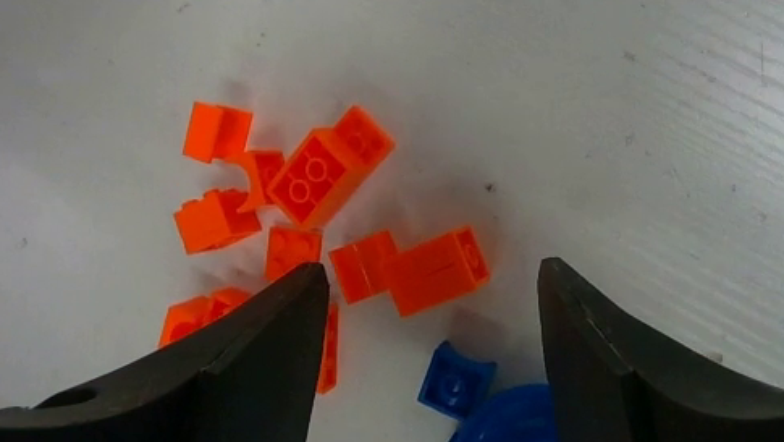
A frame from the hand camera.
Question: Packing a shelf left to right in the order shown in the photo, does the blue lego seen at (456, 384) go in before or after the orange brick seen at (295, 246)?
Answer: After.

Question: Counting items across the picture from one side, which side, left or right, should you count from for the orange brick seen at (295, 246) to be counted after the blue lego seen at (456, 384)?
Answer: Right.

